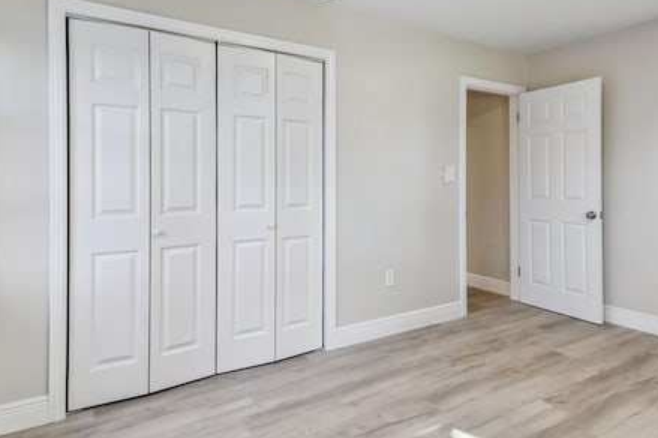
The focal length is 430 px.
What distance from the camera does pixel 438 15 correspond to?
311cm

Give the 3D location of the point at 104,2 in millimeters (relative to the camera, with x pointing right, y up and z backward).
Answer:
(-1198, 1165, -2279)

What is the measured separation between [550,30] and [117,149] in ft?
11.1

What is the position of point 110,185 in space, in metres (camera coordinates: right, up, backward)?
(-1.16, 0.19, -2.36)

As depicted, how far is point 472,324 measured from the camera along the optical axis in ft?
11.9

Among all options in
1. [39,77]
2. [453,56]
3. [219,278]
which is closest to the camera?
[39,77]

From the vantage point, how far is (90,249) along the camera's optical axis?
236cm

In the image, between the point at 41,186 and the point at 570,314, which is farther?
the point at 570,314

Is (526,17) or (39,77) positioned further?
(526,17)

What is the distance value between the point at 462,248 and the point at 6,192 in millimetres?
3199

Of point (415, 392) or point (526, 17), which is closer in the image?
point (415, 392)

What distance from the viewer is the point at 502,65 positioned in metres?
3.93

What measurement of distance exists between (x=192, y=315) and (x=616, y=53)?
386cm

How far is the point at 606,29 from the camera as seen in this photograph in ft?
10.9

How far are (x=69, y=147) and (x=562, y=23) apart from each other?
355 cm

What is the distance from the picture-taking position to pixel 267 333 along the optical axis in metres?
2.94

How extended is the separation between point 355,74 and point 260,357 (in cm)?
210

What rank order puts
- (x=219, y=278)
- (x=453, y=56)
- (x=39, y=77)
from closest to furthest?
(x=39, y=77) < (x=219, y=278) < (x=453, y=56)

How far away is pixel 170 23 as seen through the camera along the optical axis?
2.43 meters

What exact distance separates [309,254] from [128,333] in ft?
3.89

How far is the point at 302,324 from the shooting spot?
3.08 meters

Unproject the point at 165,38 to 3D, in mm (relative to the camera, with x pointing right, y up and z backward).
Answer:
(-932, 1042, -2440)

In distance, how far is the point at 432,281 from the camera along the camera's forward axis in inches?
144
